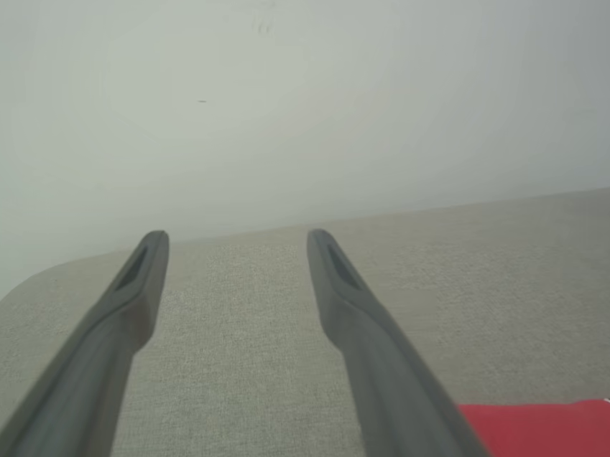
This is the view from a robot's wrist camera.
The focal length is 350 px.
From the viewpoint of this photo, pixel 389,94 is 571 mm away.
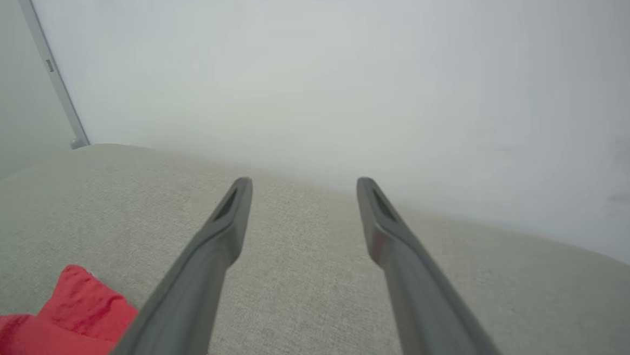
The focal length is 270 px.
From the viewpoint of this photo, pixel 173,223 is 361 mm away.
